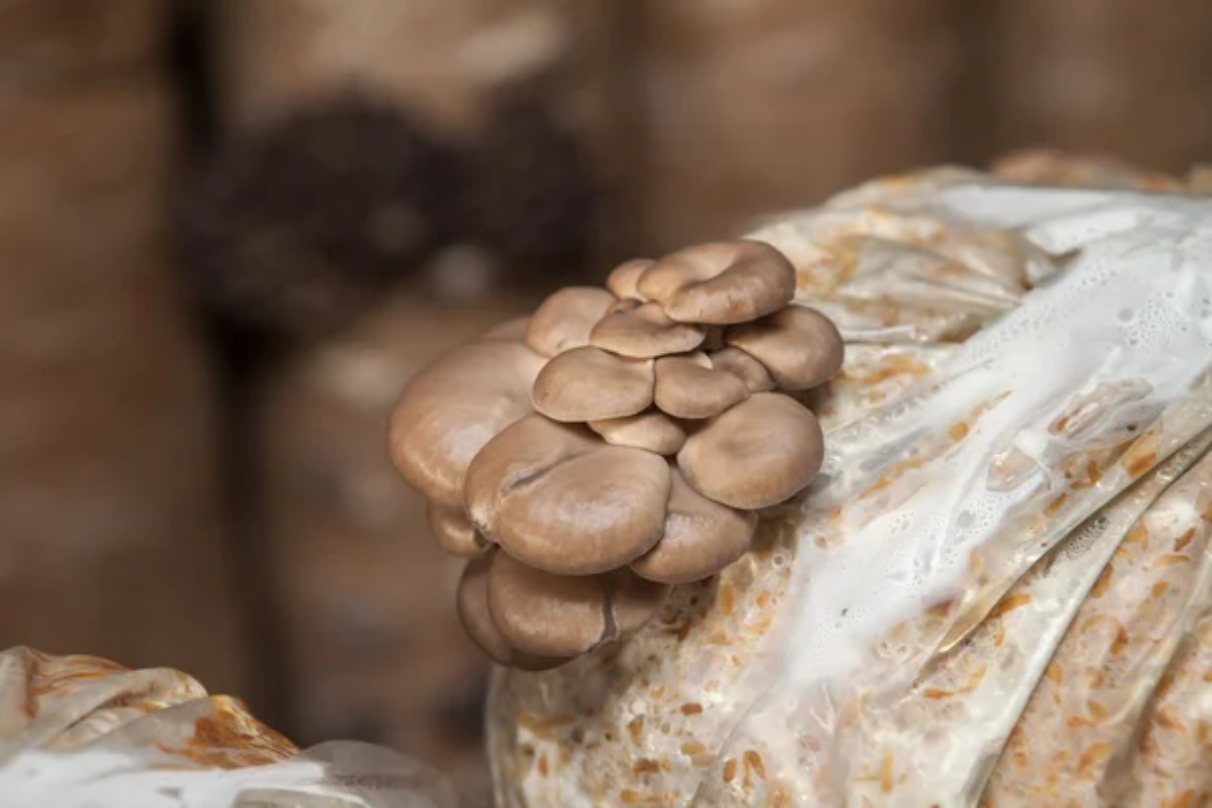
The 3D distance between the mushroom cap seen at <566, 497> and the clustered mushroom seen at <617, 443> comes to 1in.
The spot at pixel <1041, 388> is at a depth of 23in.
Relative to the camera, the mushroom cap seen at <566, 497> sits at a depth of 20in.
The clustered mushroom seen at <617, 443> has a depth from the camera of 21in.
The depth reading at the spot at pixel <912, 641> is 22in.
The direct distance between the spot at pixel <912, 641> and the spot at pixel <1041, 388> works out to 3in.
